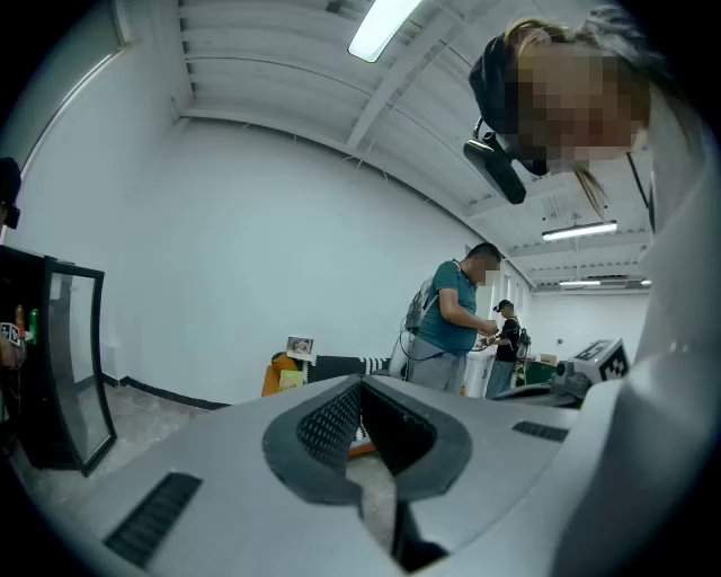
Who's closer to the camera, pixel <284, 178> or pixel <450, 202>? pixel <284, 178>
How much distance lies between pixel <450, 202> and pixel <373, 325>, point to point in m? 1.99
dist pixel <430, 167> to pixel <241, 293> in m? 2.39
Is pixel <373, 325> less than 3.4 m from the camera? Yep.
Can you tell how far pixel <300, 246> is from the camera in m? 1.43
